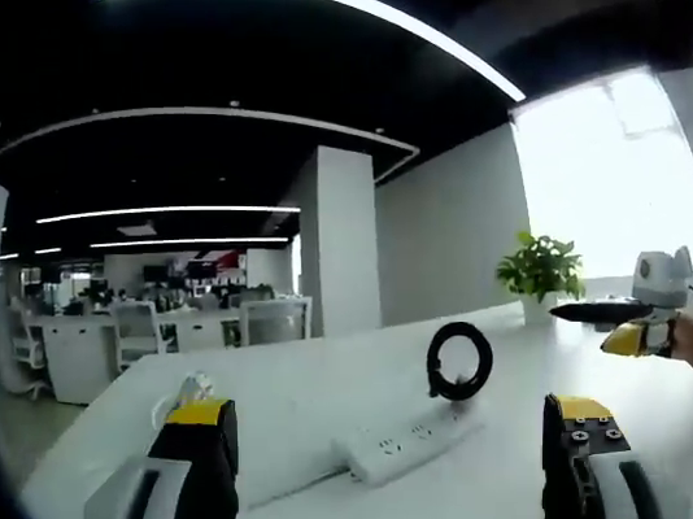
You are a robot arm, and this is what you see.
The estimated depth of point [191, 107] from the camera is 204.4 centimetres.
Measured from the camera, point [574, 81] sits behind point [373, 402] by 101.6 centimetres.
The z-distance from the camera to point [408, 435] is 25.3 centimetres.
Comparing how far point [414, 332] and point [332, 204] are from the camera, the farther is point [332, 204].
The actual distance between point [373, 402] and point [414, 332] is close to 62.0 centimetres.
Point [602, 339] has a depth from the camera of 48.1 centimetres.
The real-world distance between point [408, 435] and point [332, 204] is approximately 278.9 centimetres.
